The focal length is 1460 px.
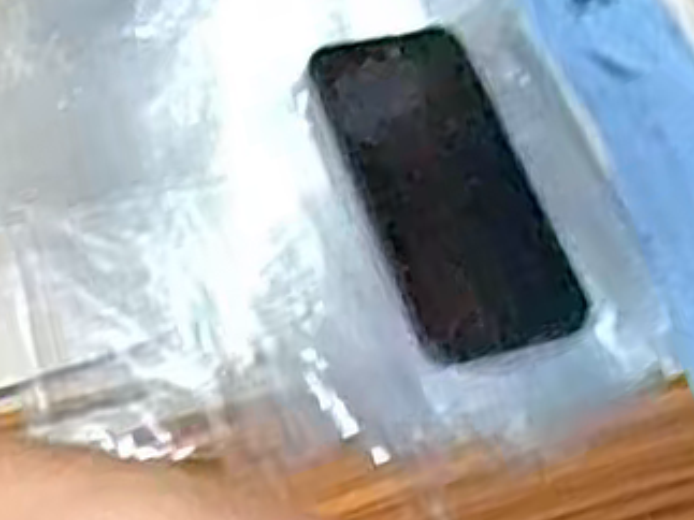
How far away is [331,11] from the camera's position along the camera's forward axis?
0.70 meters

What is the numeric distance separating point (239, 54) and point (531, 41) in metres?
0.14

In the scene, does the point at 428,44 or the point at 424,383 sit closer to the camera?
the point at 424,383

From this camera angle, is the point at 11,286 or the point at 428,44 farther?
the point at 428,44

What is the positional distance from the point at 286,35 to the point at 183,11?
0.171 feet

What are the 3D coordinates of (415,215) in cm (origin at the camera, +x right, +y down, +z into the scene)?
(3.1, -2.0, 66.7)

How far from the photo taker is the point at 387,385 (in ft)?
2.05

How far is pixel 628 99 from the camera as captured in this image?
0.63 metres

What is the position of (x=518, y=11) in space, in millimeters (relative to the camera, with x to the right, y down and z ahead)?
(81, -117, 686)

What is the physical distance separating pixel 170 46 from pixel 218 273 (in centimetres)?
11.9

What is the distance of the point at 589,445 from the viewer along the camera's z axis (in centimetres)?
61.6

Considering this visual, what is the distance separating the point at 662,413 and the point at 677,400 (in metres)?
0.01

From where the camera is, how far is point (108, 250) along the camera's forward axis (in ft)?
2.06

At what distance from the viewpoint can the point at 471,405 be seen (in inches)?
24.59

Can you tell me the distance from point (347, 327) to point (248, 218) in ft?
0.21

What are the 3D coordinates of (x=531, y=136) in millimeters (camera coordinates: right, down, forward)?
(86, -58, 685)

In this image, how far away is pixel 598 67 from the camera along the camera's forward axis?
64.0 centimetres

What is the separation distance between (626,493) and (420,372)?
0.318ft

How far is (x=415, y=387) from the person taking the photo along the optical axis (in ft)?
2.05

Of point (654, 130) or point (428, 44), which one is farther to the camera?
point (428, 44)

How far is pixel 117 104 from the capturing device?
657 millimetres
